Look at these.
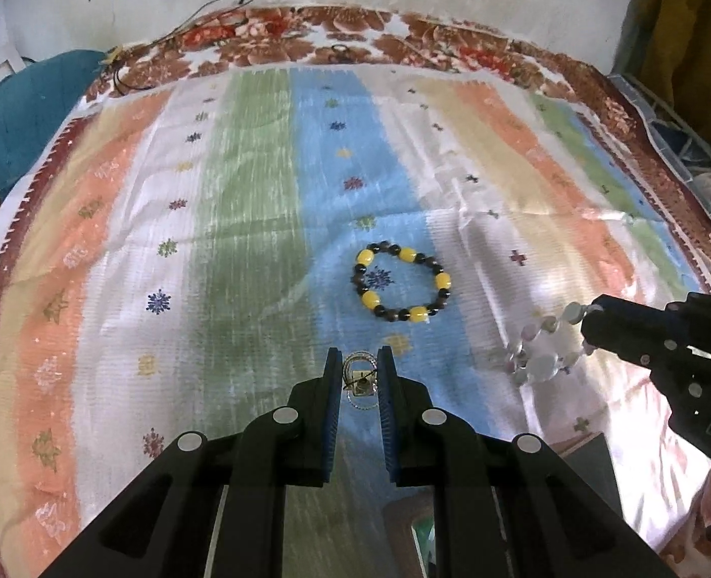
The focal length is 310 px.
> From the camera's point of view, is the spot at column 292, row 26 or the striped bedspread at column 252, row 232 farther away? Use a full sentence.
When the striped bedspread at column 252, row 232 and the spot at column 292, row 26 are compared by camera distance, the farther is the spot at column 292, row 26.
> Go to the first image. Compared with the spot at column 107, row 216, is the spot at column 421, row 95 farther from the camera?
yep
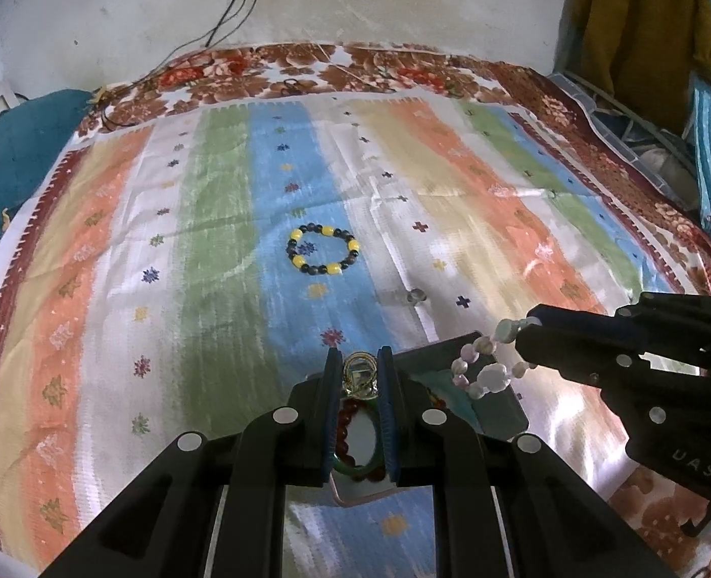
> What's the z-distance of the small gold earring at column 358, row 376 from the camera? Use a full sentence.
The camera sees the small gold earring at column 358, row 376 at a depth of 12.3 cm.
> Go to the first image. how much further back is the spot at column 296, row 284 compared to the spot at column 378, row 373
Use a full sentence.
How much farther the spot at column 296, row 284 is than the spot at column 378, row 373 from the camera: 13.7 cm.
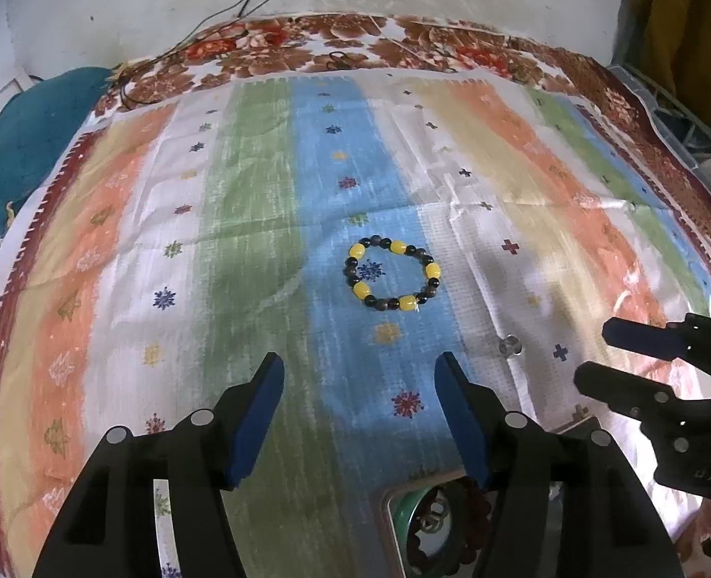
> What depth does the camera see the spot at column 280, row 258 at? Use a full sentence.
The distance from the camera to the spot at column 280, row 258 comes out to 27.3 cm.
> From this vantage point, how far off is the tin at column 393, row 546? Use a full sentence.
From the viewpoint of this photo, the tin at column 393, row 546 is 10.9 cm away.
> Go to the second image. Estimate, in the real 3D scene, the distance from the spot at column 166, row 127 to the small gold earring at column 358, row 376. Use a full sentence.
Taking depth into account, the spot at column 166, row 127 and the small gold earring at column 358, row 376 are 66.9 cm apart.
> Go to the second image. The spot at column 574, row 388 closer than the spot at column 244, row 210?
yep
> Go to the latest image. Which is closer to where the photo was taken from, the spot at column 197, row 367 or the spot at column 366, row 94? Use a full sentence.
When the spot at column 197, row 367 and the spot at column 366, row 94 are compared by distance to the camera, the closer is the spot at column 197, row 367.
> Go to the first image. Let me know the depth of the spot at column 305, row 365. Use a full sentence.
Looking through the camera, the spot at column 305, row 365 is about 21.5 cm away.
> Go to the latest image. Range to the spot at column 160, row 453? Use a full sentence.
The spot at column 160, row 453 sits 6.3 cm from the camera.
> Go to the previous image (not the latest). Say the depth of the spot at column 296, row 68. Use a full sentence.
The z-distance from the camera to the spot at column 296, row 68 is 68.5 cm.
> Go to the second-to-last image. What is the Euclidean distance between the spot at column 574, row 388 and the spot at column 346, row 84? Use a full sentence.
The real-world distance between the spot at column 574, row 388 and the spot at column 346, row 84 is approximately 79.5 cm.
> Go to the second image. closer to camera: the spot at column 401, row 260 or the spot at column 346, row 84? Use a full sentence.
From the camera's viewpoint, the closer of the spot at column 401, row 260 and the spot at column 346, row 84 is the spot at column 401, row 260.
